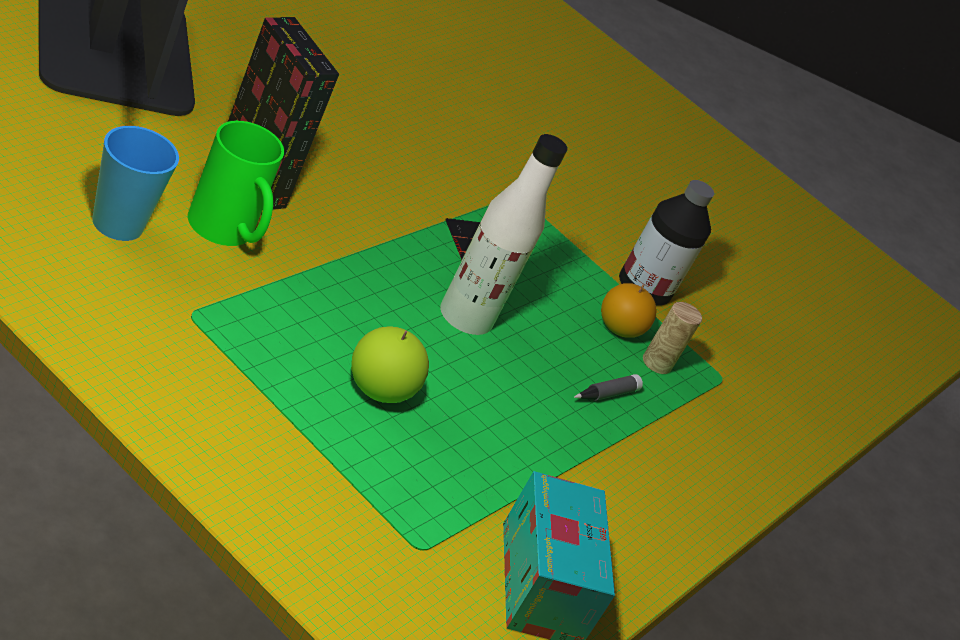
[request] Please tell me the depth of the marker at (611, 388) as seen from the camera. I need it in m.
[reply] 1.77
[request] I'd like the distance from the camera to the mug at (236, 185). I need it in m.
[reply] 1.68
[request] Tell me if the surface at (285, 151) is beyond 3 meters from the camera. Write 1 for yes and 0 for no.
[reply] 0
[request] How far from the camera would you say the surface at (804, 262) is (m)?
[reply] 2.14
[request] Under 4 meters from the camera, the bottle at (670, 243)? Write 1 for yes and 0 for no.
[reply] 1
[request] At what distance from the camera does the surface at (41, 4) appear (m)?
[reply] 1.91
